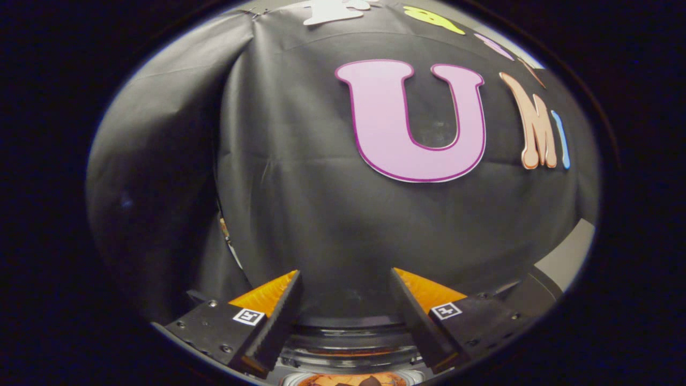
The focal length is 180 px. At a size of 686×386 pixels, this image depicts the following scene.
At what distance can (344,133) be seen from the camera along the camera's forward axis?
0.290 meters

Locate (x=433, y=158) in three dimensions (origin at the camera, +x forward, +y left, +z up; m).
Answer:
(0.286, -0.158, 0.087)

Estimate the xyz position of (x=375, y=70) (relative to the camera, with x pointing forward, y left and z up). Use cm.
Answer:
(23.8, -5.2, 27.9)

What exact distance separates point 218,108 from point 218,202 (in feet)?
0.694

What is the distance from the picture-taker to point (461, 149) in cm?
27.1

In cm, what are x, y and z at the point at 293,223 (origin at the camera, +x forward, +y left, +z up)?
(31.8, 10.1, -5.1)

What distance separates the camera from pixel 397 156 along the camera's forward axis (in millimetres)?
293

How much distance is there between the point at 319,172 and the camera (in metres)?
0.306

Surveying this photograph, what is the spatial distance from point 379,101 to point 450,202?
0.257 m

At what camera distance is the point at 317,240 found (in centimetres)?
32.9

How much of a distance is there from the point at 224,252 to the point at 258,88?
379mm

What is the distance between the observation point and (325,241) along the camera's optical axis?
1.083ft

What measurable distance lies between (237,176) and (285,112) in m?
0.155

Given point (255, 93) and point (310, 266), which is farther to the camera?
point (310, 266)

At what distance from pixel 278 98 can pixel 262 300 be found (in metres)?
0.342

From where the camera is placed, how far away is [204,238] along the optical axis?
0.797 ft

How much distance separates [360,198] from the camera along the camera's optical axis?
0.318 m

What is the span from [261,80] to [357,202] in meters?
0.339

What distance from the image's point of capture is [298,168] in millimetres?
300
